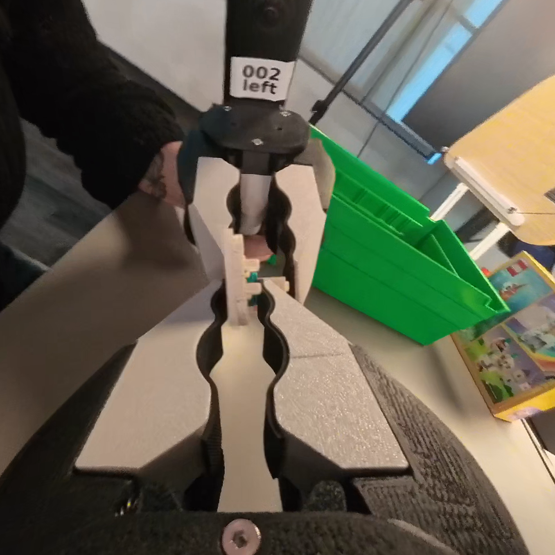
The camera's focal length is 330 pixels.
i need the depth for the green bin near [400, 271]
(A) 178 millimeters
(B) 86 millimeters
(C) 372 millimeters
C

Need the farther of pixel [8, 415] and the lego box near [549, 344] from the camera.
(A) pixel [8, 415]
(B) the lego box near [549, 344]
B

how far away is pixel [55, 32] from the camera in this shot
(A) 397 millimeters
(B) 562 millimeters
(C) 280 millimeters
C

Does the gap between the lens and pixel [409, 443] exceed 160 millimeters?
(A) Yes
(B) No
B

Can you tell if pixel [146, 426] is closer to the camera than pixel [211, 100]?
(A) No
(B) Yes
B

